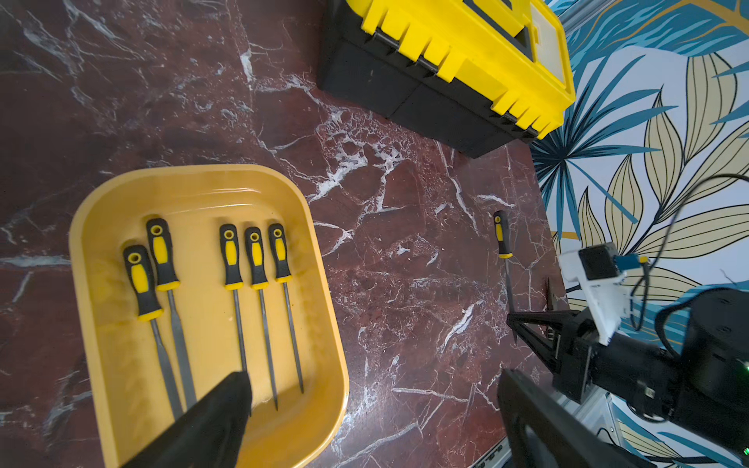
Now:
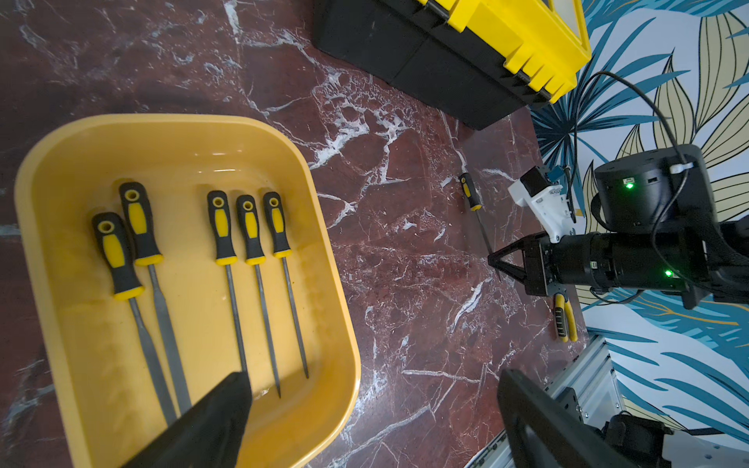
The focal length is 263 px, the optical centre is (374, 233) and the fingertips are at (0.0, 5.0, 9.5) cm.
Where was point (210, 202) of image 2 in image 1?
[221, 235]
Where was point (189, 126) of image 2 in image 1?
[207, 174]
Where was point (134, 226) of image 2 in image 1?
[157, 257]
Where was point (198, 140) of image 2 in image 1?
[214, 183]
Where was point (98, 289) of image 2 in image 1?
[126, 311]
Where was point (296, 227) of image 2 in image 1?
[297, 255]
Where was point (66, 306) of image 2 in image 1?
[101, 325]
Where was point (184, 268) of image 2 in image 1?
[197, 292]
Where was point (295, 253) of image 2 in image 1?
[295, 278]
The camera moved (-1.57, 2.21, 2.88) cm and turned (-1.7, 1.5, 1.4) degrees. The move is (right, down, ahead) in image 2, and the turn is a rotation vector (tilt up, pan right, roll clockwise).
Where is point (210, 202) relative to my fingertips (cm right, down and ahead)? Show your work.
Same point in image 1: (221, 235)
Lens distortion: small, but non-square pixels can throw off triangulation
Depth ~ 22.3 cm
Right of the camera ~ -13.9 cm
Down from the camera ~ -2.4 cm
Offset = (right, down, depth) - fingertips = (-13.9, -2.4, 22.3) - (0.0, 5.0, 9.5) = (-13.9, -7.4, 12.8) cm
Between the fingers? no
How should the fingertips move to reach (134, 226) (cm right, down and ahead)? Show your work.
Same point in image 1: (157, 257)
Lens distortion: small, but non-square pixels can throw off triangulation
Depth ~ 19.7 cm
Right of the camera = (x - centre x) * depth / focal length = (134 - 374) * 19.7 / 263 = -18.0 cm
Down from the camera = (y - centre y) * depth / focal length = (226 - 233) * 19.7 / 263 = -0.5 cm
Offset = (right, down, depth) - fingertips = (-18.0, -0.5, 19.7) - (0.0, 5.0, 9.5) = (-18.0, -5.5, 10.2) cm
Between the fingers? no
